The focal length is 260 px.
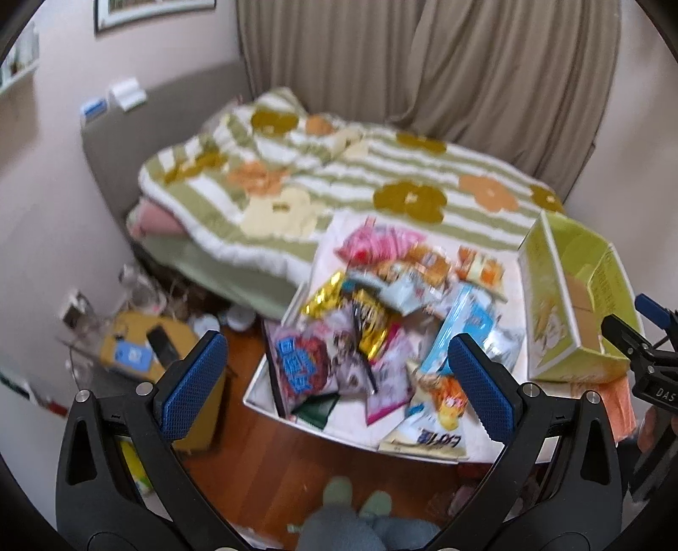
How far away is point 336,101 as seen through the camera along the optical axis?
1.35m

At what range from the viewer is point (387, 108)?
1308mm

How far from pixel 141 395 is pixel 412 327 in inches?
14.72

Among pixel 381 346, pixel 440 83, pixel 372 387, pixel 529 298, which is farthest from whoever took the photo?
pixel 440 83

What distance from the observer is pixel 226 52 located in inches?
42.30

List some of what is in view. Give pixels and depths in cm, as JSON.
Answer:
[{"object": "floor", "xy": [270, 466], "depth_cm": 75.4}, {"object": "snack packets", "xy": [385, 321], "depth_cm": 35.4}, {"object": "bed", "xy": [339, 186], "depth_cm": 95.8}]

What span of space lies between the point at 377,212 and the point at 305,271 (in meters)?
0.35

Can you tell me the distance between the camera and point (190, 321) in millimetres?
1080

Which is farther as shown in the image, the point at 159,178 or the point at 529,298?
the point at 159,178

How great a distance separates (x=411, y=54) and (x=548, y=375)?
1376mm

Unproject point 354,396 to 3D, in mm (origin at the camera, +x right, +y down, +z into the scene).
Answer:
(19, 182, 323)

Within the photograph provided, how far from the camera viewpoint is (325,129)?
116.7 cm

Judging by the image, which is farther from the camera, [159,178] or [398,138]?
[398,138]

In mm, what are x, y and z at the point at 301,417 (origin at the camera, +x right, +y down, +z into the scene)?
(-49, 198, 290)

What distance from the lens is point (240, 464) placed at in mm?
745

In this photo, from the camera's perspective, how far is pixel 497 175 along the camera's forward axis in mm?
1129

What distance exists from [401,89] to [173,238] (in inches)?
51.88

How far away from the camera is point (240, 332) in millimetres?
1120
